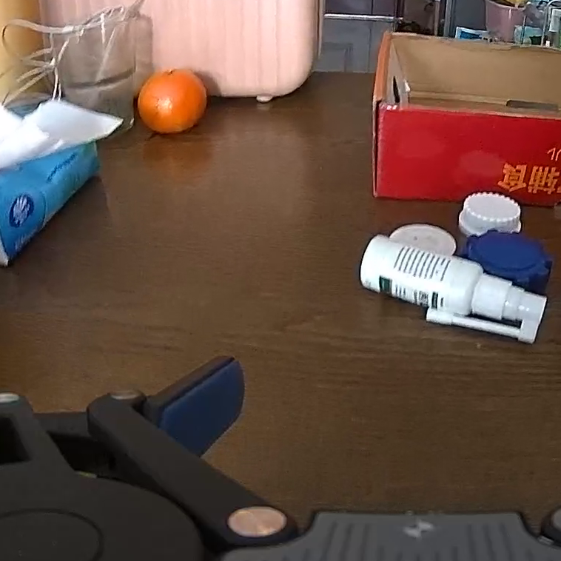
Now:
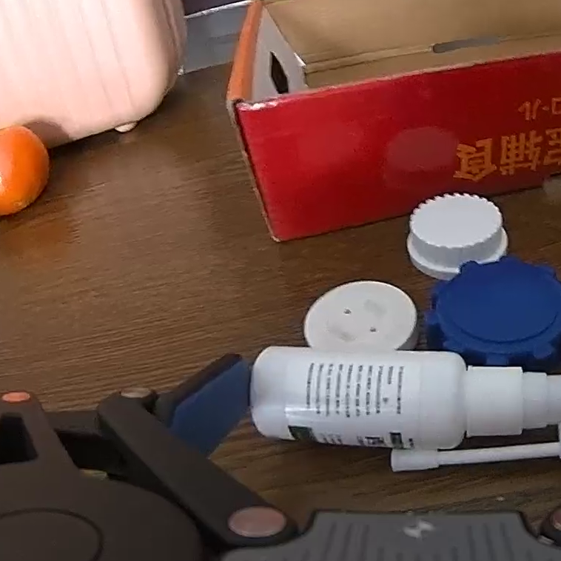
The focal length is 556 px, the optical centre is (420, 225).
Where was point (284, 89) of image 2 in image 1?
[398, 103]
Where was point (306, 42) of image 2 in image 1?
[416, 74]
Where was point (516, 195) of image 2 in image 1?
[535, 208]
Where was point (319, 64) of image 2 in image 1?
[422, 93]
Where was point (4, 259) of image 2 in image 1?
[162, 161]
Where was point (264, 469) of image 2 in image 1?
[347, 304]
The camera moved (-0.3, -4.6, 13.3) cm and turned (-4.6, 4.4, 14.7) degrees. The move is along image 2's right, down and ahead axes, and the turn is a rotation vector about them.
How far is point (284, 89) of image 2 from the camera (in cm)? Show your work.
In image 1: (398, 103)
Lens distortion: too large to triangulate
Depth ≈ 31.2 cm
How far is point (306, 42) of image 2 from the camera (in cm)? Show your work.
In image 1: (416, 74)
Lens distortion: too large to triangulate
Depth ≈ 41.1 cm
